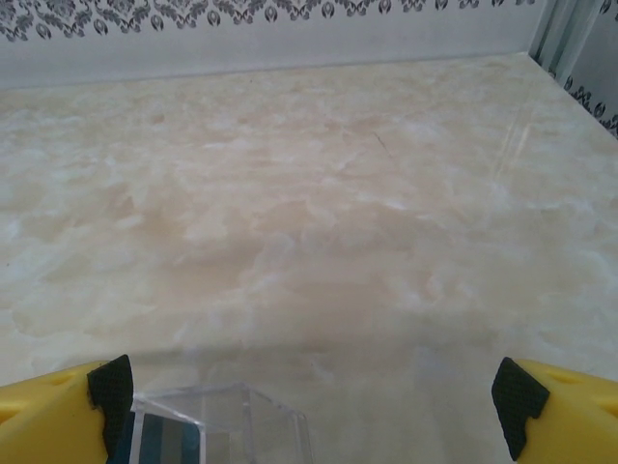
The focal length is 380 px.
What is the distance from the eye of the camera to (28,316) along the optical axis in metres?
0.206

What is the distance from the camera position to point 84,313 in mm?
205

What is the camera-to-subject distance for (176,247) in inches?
9.28

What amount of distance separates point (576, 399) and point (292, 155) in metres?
0.254

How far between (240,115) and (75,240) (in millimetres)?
174

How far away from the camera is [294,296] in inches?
8.17

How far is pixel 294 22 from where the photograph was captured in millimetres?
405

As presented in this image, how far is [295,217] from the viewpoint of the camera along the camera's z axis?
0.818 feet

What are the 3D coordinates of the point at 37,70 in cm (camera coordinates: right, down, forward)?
(-30.3, -18.5, 41.8)

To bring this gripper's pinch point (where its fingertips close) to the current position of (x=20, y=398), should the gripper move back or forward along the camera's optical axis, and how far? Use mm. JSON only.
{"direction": "back", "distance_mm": 23}

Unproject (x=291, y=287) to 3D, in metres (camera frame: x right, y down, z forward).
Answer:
(-0.010, 0.029, 0.212)

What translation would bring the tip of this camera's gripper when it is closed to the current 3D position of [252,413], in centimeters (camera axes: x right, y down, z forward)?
(-2.6, 4.3, 7.3)

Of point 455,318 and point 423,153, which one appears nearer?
point 455,318

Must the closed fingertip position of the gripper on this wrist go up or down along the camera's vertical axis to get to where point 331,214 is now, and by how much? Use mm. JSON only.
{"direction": "up", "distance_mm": 50}

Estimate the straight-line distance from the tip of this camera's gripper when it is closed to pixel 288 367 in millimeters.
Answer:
91

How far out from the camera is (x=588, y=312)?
0.192 metres

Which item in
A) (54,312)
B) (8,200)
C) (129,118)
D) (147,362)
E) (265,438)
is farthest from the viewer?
(129,118)

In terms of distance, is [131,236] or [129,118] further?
[129,118]

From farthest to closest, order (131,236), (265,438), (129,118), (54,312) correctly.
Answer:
(129,118)
(131,236)
(54,312)
(265,438)

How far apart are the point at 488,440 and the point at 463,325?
0.175 feet

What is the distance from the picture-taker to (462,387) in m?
0.170

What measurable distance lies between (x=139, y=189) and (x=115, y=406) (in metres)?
0.214

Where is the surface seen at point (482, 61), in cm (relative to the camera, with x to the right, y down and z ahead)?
(18.4, -18.6, 40.0)

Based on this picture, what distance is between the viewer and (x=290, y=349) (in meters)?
0.186

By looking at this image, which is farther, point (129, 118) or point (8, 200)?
point (129, 118)

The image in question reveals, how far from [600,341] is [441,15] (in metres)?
0.369

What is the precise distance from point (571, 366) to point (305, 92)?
30.5 centimetres
